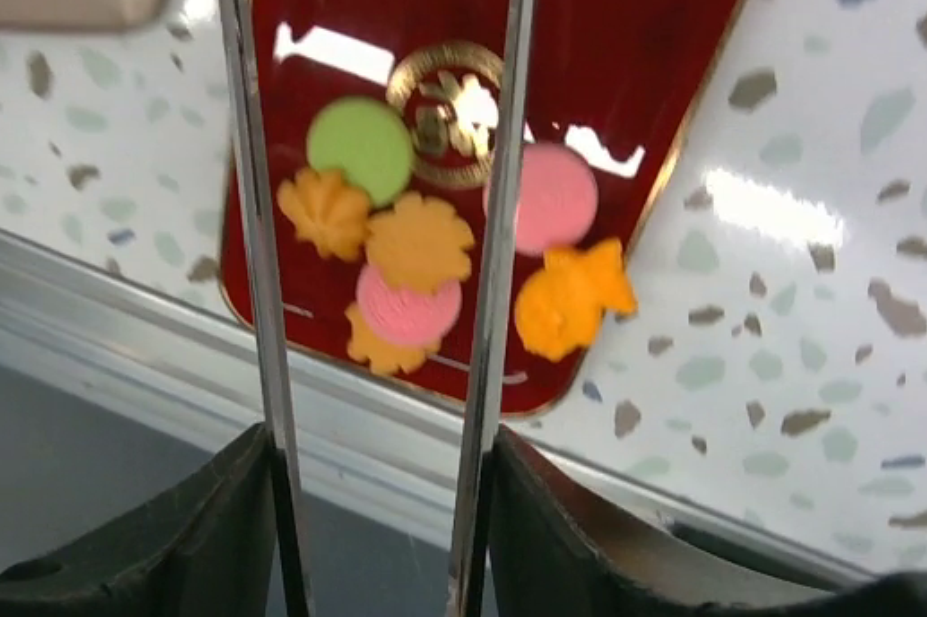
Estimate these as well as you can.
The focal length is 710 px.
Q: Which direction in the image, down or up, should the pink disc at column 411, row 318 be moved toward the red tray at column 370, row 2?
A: up
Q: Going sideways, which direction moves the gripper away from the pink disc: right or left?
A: left
